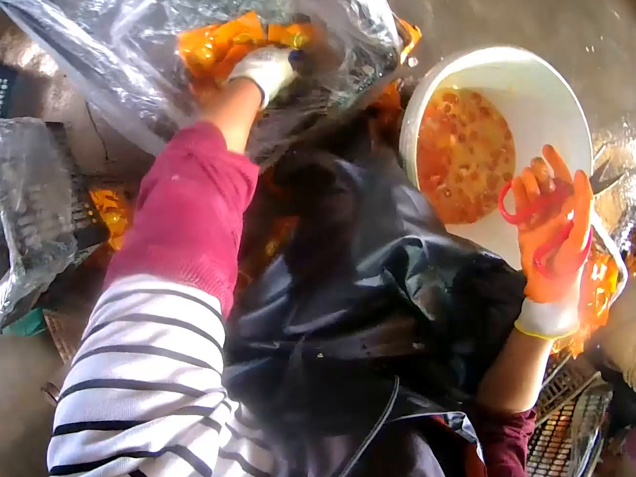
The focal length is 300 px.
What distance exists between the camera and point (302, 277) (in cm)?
30.2

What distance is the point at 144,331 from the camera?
13.0 centimetres

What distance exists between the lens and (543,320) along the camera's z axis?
9.46 inches

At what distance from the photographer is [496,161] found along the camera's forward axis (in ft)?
1.70

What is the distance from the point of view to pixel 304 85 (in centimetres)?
42.1

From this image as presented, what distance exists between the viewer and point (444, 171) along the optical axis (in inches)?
21.06

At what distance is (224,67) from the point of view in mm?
424

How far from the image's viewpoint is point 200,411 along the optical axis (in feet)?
0.36

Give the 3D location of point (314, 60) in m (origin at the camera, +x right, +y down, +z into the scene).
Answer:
(-0.004, -0.291, 0.432)

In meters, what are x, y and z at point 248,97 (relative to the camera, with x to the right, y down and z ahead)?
(-0.077, -0.158, 0.306)

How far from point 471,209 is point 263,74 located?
1.525ft

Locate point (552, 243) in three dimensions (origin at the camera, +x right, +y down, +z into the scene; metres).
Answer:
(0.241, 0.011, 0.238)

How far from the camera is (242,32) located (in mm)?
398
